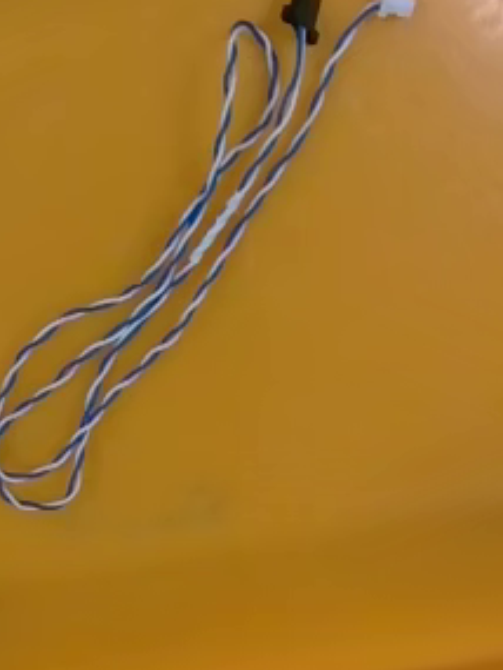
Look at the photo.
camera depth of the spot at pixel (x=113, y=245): 24.0 centimetres.
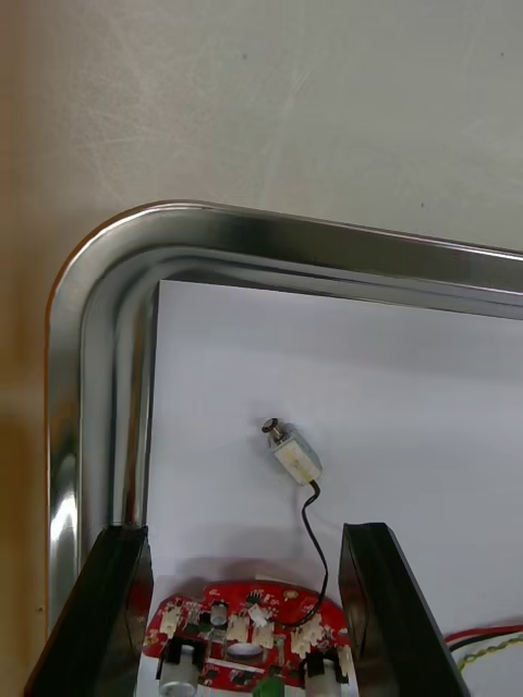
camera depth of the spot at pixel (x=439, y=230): 14.4 centimetres.
